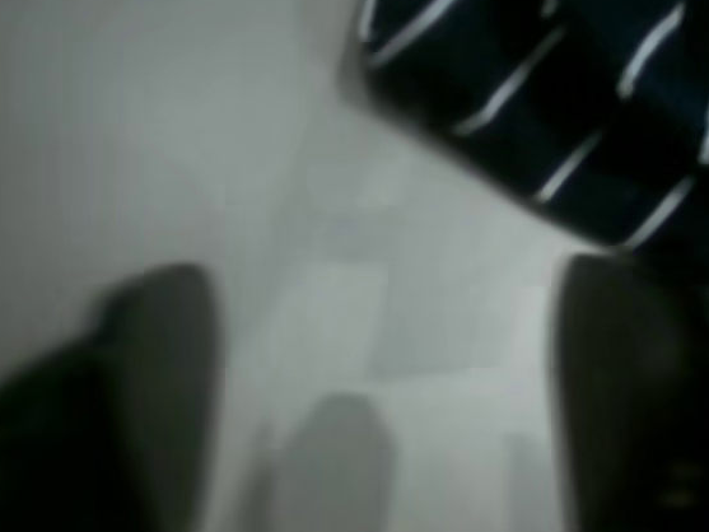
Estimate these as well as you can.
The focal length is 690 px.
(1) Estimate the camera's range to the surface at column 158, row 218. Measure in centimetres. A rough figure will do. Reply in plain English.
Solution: Maybe 17 centimeters.
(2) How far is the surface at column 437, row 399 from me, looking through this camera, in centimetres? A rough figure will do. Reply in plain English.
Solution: Somewhere near 17 centimeters.
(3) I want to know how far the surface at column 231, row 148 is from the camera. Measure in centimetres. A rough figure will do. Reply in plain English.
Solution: I'd estimate 18 centimeters.
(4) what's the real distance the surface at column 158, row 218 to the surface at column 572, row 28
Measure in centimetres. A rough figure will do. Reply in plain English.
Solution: Around 11 centimeters.
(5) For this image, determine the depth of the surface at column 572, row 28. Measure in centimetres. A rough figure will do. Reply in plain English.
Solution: I'd say 18 centimeters.
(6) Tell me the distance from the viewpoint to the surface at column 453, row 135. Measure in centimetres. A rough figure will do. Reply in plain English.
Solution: Close to 19 centimeters.
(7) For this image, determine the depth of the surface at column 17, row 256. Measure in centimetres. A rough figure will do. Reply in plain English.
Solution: Estimated at 17 centimeters.
